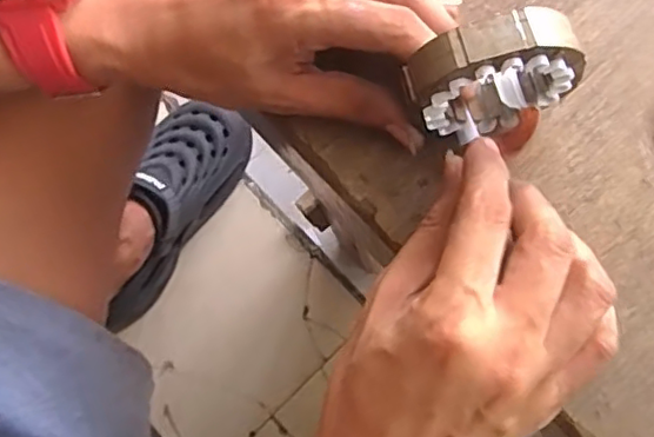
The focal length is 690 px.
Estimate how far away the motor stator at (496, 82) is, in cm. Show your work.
Endpoints: (412, 106), (578, 39)
True span: about 7.3 cm
Apparent span = sqrt((578 - 412)^2 + (106 - 39)^2) = 179 px
Distance from the camera = focal length * true span / apparent span = 690 * 7.3 / 179 = 28.1 cm
